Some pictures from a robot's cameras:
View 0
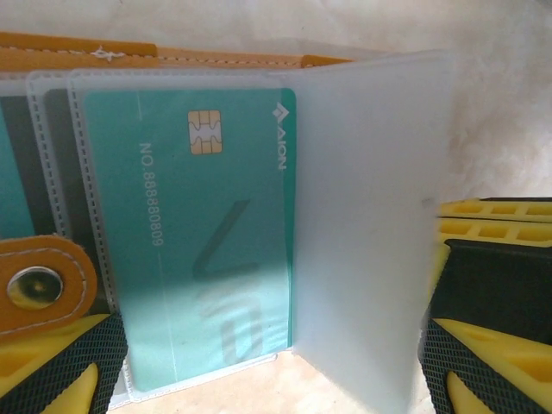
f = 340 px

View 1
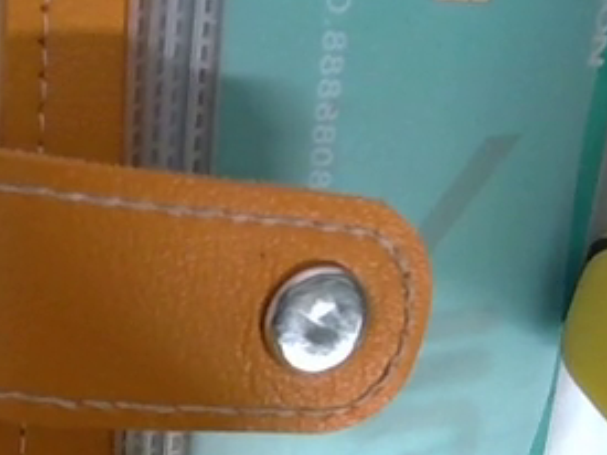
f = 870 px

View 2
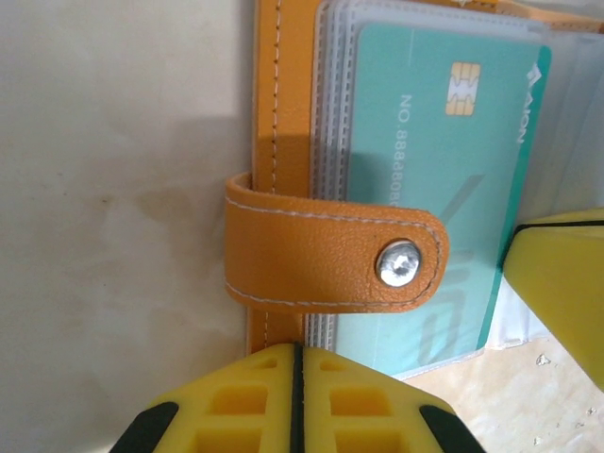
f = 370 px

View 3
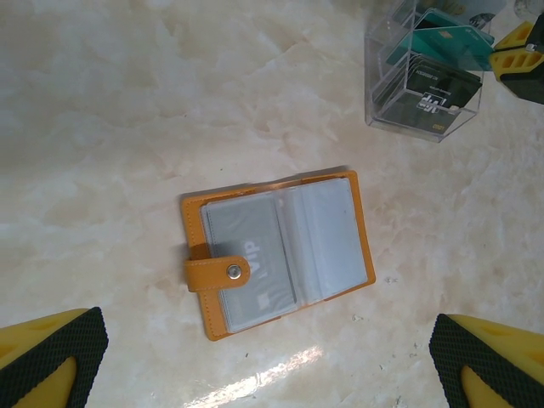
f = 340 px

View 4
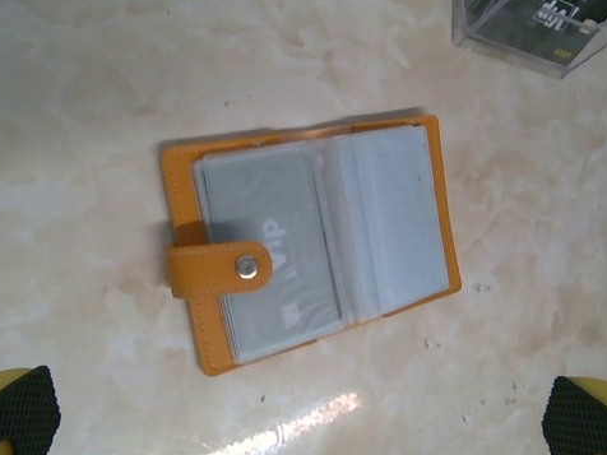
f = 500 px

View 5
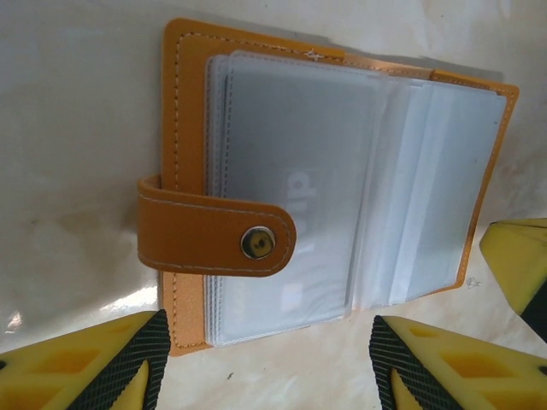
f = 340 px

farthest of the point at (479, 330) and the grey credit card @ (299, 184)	point at (479, 330)
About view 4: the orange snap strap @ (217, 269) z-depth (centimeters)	20.7
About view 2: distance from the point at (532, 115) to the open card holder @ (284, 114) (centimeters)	6.6
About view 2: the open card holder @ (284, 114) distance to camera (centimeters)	7.2
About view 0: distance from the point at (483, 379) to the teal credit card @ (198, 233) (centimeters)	7.4
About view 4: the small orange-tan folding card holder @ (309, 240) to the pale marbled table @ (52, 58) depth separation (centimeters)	4.3
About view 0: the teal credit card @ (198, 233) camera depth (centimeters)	9.3
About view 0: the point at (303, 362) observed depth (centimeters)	14.5
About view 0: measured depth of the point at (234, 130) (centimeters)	9.2
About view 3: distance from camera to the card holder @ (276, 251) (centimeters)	25.7
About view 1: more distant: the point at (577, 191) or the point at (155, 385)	point at (577, 191)
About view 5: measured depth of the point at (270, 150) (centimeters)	10.3
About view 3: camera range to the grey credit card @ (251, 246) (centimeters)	24.9
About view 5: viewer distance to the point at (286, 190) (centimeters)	10.9
